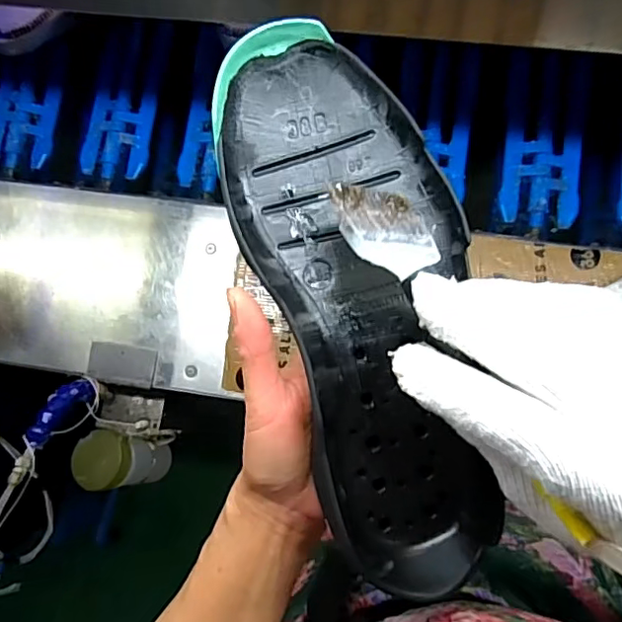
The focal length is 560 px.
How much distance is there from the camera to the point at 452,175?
72.2 centimetres

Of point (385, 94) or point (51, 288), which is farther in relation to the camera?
point (51, 288)

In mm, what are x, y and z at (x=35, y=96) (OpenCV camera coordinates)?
(-388, -302, 793)

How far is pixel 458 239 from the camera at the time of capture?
265 mm

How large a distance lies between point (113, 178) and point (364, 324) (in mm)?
618

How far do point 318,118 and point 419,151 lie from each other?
51 millimetres

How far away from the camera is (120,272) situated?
0.713 m

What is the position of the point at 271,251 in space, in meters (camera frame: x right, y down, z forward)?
(-0.019, -0.028, 0.269)

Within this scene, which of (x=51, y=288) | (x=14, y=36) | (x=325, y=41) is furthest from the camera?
(x=51, y=288)

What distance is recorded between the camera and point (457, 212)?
0.262m

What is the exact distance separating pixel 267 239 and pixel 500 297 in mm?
110

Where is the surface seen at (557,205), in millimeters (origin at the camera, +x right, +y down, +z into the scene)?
(310, -133, 710)

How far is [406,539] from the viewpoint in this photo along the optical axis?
0.922 ft

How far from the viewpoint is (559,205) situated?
709 millimetres

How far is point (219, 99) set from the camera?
257mm

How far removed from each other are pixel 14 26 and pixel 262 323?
578 mm

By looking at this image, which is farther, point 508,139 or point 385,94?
point 508,139

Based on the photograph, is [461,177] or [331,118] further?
[461,177]

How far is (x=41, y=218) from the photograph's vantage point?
72.7 centimetres

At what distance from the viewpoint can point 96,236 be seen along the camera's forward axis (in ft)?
2.355

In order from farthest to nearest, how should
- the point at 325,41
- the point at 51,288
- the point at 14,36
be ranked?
the point at 51,288 → the point at 14,36 → the point at 325,41

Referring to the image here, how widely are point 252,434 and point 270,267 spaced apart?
3.19 inches

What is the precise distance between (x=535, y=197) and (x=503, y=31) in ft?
0.695
